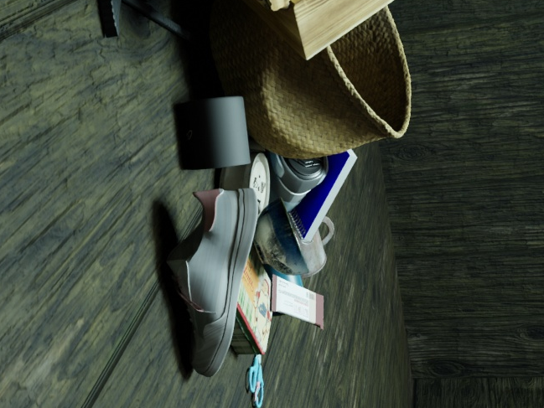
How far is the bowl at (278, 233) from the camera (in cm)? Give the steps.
Opposite edges: (272, 202), (301, 275)
Actual size across the line of sight ≈ 11.2 cm
Size in pixels = √((301 − 272)² + (275 − 202)²) = 79 px
Focal length ≈ 770 px
Depth = focal length × actual size ÷ size in pixels = 770 × 11.2 ÷ 79 = 109.2 cm
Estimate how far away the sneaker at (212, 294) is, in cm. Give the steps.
Opposite edges: (242, 188), (202, 375)
Actual size across the line of sight ≈ 22.5 cm
Size in pixels = √((242 − 202)² + (375 − 188)²) = 191 px
Depth = focal length × actual size ÷ size in pixels = 770 × 22.5 ÷ 191 = 90.7 cm
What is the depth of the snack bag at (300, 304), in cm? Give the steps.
Opposite edges: (273, 274), (323, 327)
Actual size across the line of sight ≈ 11.3 cm
Size in pixels = √((323 − 273)² + (327 − 274)²) = 73 px
Depth = focal length × actual size ÷ size in pixels = 770 × 11.3 ÷ 73 = 119.2 cm
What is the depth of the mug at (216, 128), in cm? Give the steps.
Opposite edges: (177, 132), (247, 132)
Actual size across the line of sight ≈ 9.3 cm
Size in pixels = 247 − 177 = 70 px
Depth = focal length × actual size ÷ size in pixels = 770 × 9.3 ÷ 70 = 102.3 cm
